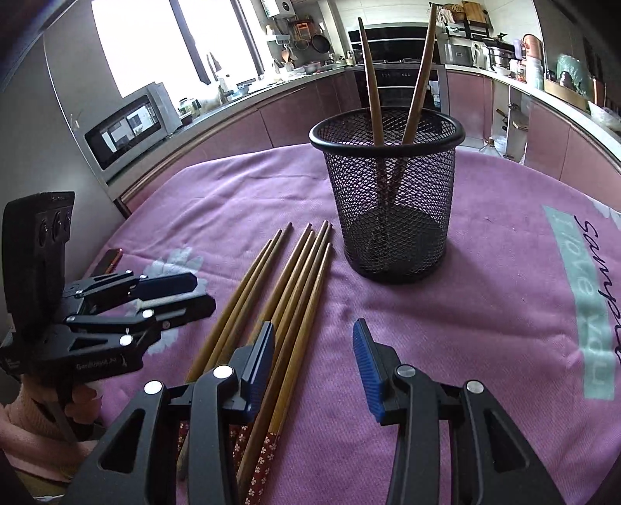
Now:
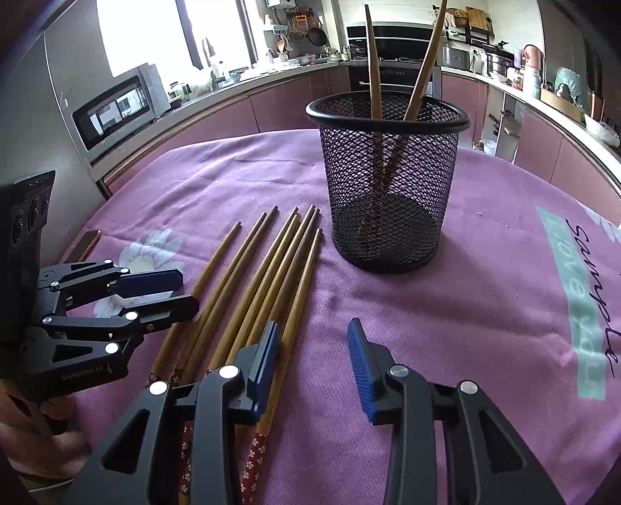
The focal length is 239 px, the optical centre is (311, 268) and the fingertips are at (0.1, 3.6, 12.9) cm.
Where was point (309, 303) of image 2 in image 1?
[322, 314]
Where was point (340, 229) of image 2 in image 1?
[350, 243]
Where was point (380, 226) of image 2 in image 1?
[387, 238]
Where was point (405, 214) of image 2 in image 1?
[411, 225]
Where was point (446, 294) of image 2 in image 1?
[453, 301]
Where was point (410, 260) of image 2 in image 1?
[417, 270]
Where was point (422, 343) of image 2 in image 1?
[429, 348]
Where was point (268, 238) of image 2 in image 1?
[283, 254]
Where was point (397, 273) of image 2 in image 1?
[405, 283]
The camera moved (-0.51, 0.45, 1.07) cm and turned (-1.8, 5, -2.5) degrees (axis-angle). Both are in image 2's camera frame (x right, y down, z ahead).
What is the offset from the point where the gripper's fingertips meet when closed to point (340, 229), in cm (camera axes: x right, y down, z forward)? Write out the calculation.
In image 1: (350, 243)
Lens distortion: small
Corrected for the turn = (350, 243) rotated by (1.8, -5, 2.5) degrees = (330, 237)
Disparity in x = 330 - 340 = -10 px
Pixels from centre = 330 - 311 = 19 px
Depth = (focal length × move right - pixels from centre × move ahead) / disparity = (239 × (-0.51) - 19 × 1.07) / (-10) = (-121.89 - 20.33) / (-10) = -142.22 / (-10) = 14.2 cm
Right of the camera = (x - centre x) × depth / focal length = (340 - 311) × 14.2 / 239 = 1.7 cm
Down from the camera = (y - centre y) × depth / focal length = (229 - 268) × 14.2 / 239 = -2.3 cm
From the fingertips = (right, down, depth) - fingertips = (1.7, -2.3, 14.2) - (0.1, 3.6, 12.9) = (1.6, -5.9, 1.3) cm
If I closed now, would that point be between the fingertips? no
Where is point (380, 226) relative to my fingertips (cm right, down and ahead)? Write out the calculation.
In image 1: (387, 238)
Lens distortion: small
Corrected for the turn = (387, 238) rotated by (1.8, -5, 2.5) degrees = (366, 234)
Disparity in x = 366 - 380 = -14 px
Pixels from centre = 366 - 311 = 55 px
Depth = (focal length × move right - pixels from centre × move ahead) / disparity = (239 × (-0.51) - 55 × 1.07) / (-14) = (-121.89 - 58.85) / (-14) = -180.74 / (-14) = 12.9 cm
Right of the camera ≈ 3.9 cm
Down from the camera ≈ -2.4 cm
From the fingertips = (right, down, depth) - fingertips = (3.9, -2.4, 12.9) - (0.1, 3.6, 12.9) = (3.8, -6.0, 0.0) cm
If I closed now, would that point be between the fingertips? no
